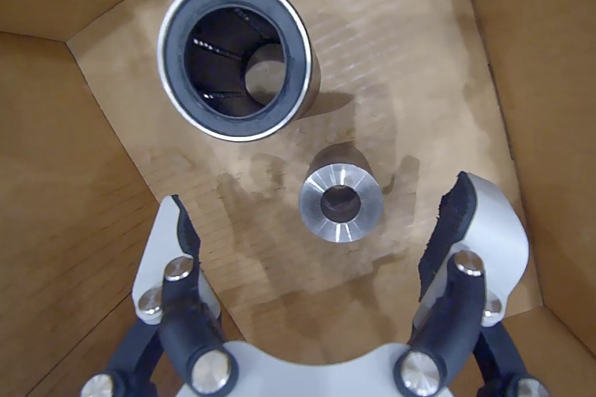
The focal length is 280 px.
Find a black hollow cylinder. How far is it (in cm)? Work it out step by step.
Location: (220, 26)
Edges: (167, 92), (303, 24)
Apparent size = √((303 - 167)² + (92 - 24)²) = 152 px
Actual size ≈ 5.0 cm
Depth = focal length × actual size / apparent size = 280 × 5.0 / 152 = 9.2 cm
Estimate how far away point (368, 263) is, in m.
0.185
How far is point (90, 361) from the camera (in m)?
0.107
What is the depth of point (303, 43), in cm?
8.4
